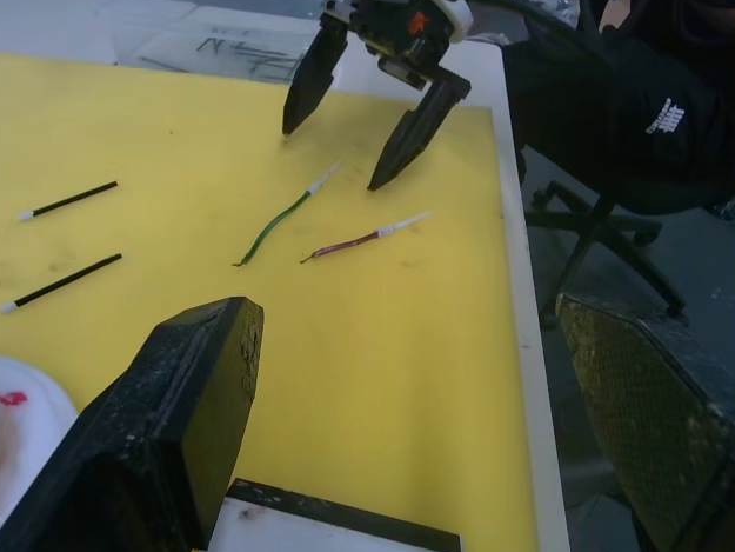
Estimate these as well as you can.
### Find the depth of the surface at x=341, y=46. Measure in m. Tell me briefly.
The camera is 0.323 m from the surface at x=341, y=46.

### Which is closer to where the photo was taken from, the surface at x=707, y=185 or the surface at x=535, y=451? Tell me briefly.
Looks like the surface at x=535, y=451.

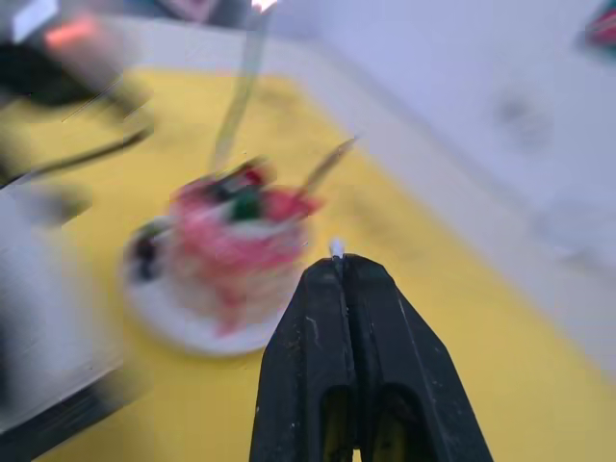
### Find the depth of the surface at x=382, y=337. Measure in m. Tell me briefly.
The camera is 0.065 m from the surface at x=382, y=337.

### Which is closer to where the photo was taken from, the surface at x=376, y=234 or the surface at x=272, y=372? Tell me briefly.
Looks like the surface at x=272, y=372.

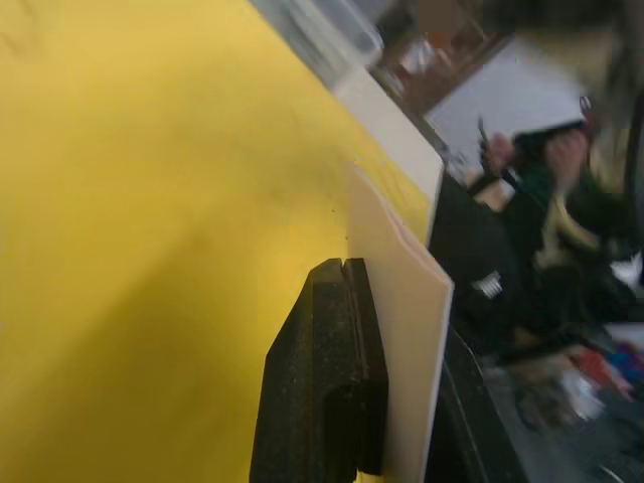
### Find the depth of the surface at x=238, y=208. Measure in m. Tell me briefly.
The camera is 0.203 m from the surface at x=238, y=208.

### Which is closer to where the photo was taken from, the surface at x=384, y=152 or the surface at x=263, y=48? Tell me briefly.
Looks like the surface at x=263, y=48.

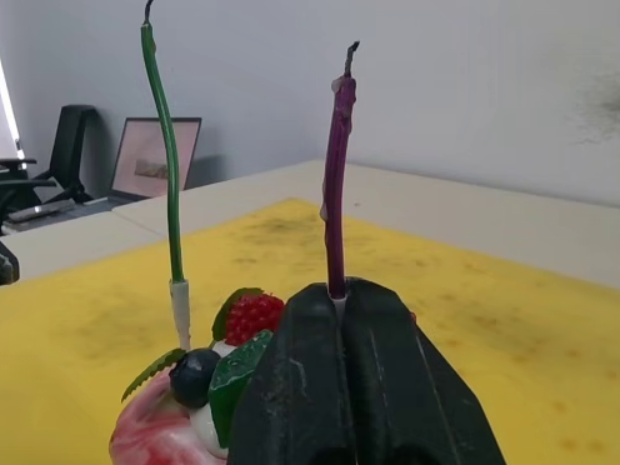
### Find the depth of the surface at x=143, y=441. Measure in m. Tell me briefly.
The camera is 0.117 m from the surface at x=143, y=441.

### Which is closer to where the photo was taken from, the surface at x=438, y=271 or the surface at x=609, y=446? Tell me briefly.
Looks like the surface at x=609, y=446.

